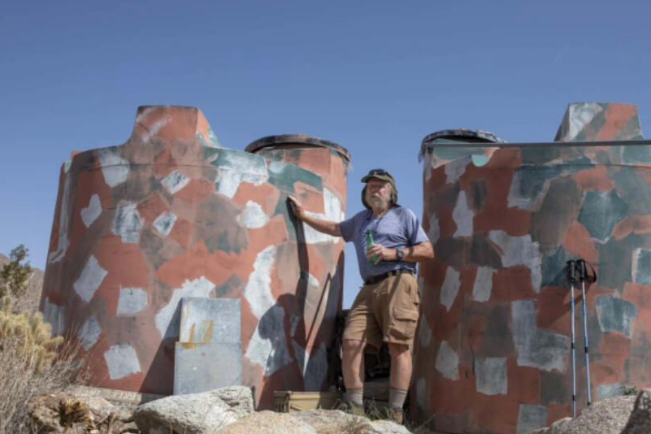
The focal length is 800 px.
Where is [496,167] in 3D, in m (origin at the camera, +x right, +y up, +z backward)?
(1.47, 0.42, -6.84)

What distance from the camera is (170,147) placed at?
7175 millimetres

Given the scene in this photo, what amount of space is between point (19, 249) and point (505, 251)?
1220 cm

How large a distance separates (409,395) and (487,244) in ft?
5.35

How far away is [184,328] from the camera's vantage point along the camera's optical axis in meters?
6.64

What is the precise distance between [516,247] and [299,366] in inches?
87.6

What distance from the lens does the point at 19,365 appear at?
5.12 metres

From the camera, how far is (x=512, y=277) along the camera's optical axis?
6523 millimetres

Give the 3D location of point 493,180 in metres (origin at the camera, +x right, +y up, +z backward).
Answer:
(1.45, 0.31, -6.83)

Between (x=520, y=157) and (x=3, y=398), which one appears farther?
(x=520, y=157)

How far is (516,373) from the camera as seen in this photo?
6.34 m

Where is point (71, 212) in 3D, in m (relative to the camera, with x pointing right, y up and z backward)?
(-2.27, 0.04, -7.42)

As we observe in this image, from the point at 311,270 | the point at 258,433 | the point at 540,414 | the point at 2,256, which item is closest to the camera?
the point at 258,433

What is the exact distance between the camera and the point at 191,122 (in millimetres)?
7267

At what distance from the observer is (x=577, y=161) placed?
657 cm

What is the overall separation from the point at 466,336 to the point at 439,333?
12.8 inches

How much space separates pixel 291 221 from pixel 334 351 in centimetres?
132

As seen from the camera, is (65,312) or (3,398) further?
(65,312)

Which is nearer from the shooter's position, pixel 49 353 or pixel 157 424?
pixel 157 424

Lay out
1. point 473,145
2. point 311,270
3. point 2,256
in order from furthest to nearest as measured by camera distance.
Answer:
point 2,256 → point 311,270 → point 473,145

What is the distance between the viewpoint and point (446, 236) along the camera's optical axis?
23.2ft

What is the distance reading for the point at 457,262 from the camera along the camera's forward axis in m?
6.90

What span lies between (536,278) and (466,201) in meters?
0.96
